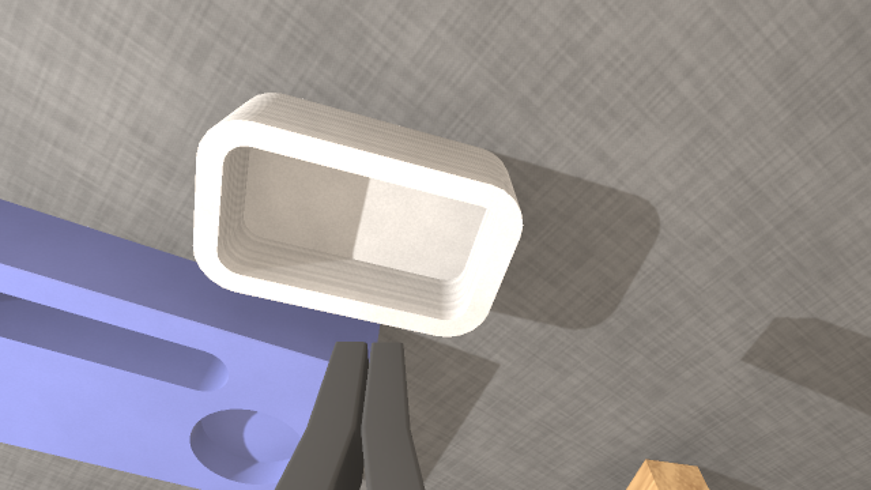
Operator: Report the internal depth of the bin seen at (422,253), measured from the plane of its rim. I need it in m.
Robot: 0.02
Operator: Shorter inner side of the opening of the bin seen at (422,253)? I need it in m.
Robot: 0.04
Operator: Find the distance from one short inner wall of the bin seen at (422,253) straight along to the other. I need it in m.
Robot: 0.07
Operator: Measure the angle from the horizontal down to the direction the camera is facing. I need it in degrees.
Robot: 60
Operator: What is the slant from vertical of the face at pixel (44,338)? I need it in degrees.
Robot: 0
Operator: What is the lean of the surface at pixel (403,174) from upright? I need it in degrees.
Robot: 90
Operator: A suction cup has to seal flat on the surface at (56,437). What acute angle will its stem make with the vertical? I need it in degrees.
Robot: 0
